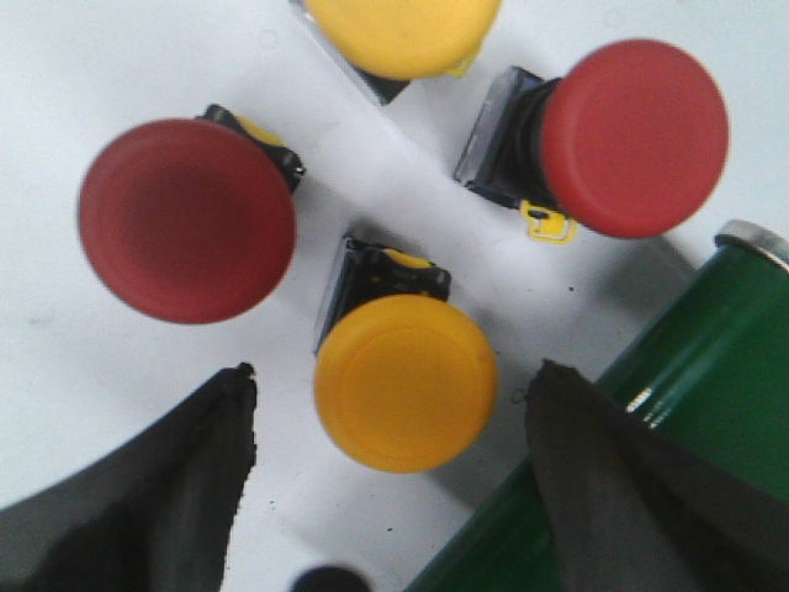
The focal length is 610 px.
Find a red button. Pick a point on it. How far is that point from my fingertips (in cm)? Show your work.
Where the fingertips would meet: at (393, 443), depth ~ 11.6 cm
Red button: at (188, 221), depth ~ 11.0 cm
Forward = object depth - fingertip depth = 11.0 - 11.6 = -0.6 cm
Right of the fingertips ~ -3.7 cm
Down from the fingertips ~ -4.2 cm
Total distance = sqrt(forward**2 + right**2 + down**2) = sqrt((-0.6)**2 + (-3.7)**2 + (-4.2)**2) = 5.6 cm
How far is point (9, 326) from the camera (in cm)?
18.4
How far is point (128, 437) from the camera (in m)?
0.197
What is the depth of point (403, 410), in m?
0.124
